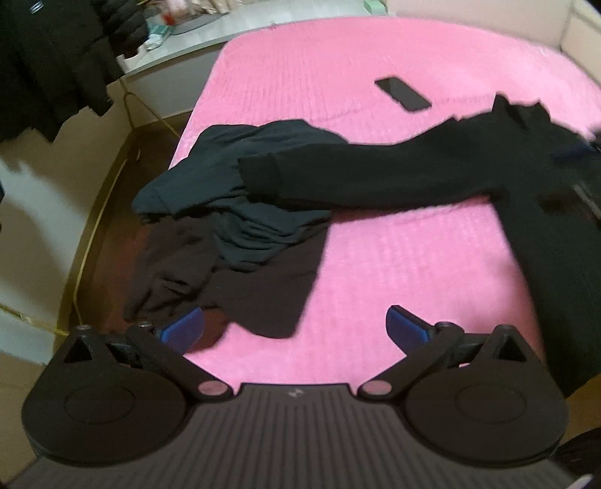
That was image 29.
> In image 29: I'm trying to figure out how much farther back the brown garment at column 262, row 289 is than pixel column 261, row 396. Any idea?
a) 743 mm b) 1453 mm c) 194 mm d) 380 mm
d
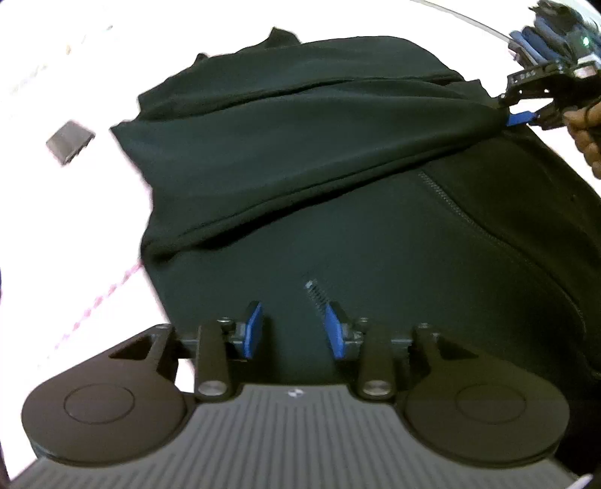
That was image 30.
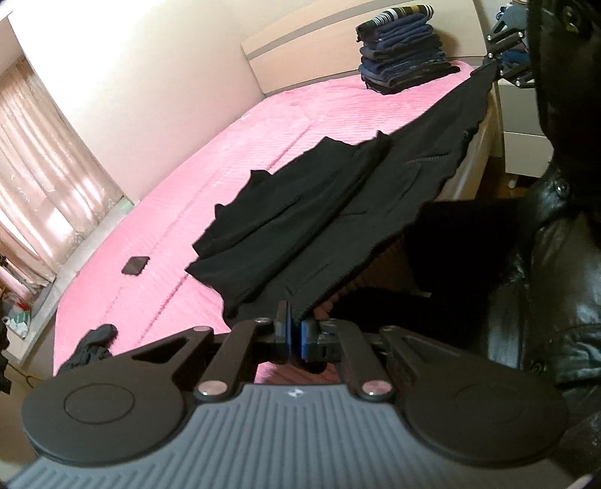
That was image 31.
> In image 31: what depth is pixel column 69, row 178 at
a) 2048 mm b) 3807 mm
a
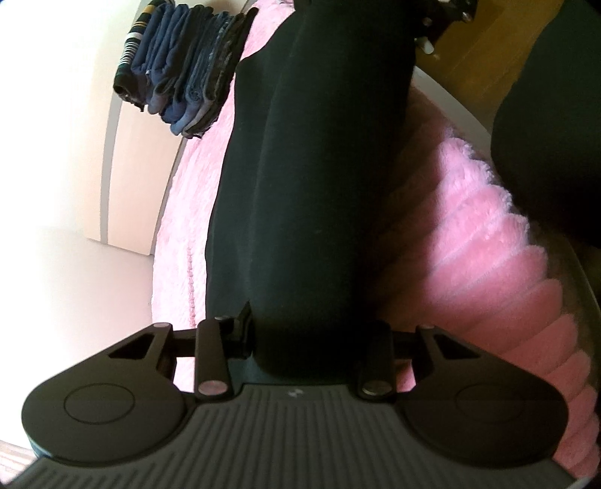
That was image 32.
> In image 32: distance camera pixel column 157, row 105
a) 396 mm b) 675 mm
b
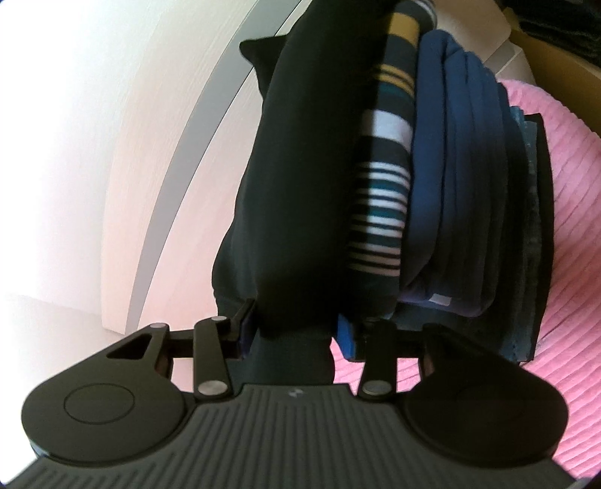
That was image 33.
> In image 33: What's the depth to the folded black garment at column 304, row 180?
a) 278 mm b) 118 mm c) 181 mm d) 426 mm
b
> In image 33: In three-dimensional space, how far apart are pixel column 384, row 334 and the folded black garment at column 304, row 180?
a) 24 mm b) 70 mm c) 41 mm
b
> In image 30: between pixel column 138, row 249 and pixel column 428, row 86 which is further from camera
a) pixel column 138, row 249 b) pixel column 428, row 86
b
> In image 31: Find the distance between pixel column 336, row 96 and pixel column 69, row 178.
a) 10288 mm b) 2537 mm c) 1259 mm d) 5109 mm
b
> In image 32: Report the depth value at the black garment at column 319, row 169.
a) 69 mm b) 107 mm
b
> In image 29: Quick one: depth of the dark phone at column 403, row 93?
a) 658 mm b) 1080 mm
a
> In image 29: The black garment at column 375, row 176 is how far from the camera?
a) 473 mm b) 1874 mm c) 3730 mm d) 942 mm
a
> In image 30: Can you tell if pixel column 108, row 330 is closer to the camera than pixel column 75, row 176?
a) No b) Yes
b
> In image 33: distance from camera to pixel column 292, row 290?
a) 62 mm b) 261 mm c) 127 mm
c
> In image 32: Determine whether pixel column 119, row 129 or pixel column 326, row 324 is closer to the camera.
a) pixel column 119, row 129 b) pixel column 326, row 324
b
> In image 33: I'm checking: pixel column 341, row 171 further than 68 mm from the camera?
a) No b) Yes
b
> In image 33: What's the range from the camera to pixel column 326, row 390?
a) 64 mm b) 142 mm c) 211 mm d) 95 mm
a
